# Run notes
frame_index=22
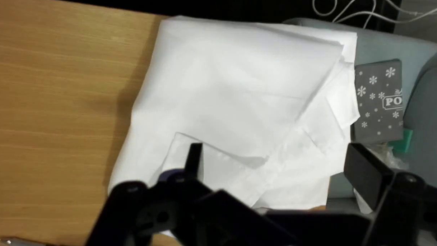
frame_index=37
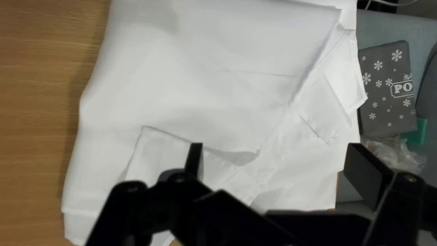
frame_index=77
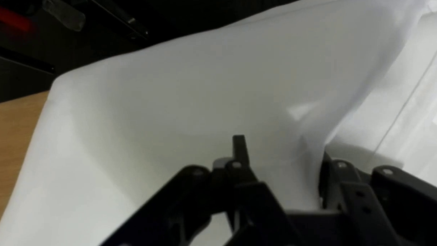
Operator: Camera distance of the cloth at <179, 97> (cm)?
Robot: around 19.9cm
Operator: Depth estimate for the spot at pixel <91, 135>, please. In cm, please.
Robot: around 21.7cm
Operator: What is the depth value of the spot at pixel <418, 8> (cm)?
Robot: around 15.2cm
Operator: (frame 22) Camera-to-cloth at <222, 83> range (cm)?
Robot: around 43.9cm
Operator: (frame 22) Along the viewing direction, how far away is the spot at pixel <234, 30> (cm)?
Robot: around 42.6cm
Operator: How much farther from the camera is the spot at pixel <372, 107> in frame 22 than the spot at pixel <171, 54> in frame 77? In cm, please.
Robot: 68.7cm
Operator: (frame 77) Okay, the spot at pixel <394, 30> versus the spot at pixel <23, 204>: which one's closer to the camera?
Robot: the spot at pixel <394, 30>
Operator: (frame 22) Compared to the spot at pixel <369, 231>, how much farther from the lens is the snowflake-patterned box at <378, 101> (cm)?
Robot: around 81.8cm
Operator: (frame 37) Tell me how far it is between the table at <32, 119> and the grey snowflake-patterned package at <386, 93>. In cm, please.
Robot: around 89.6cm
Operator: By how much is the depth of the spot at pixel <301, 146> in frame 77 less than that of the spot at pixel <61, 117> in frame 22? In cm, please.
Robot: 27.1cm
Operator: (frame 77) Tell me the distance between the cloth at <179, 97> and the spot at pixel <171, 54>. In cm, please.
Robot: around 3.6cm
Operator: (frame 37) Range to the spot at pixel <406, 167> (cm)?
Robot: around 82.0cm
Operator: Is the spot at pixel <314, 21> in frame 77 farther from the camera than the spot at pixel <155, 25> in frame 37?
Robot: no
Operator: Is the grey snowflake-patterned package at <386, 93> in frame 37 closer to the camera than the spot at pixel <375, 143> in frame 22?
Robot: yes
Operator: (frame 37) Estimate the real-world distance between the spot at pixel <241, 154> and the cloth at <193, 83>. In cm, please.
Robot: around 12.9cm
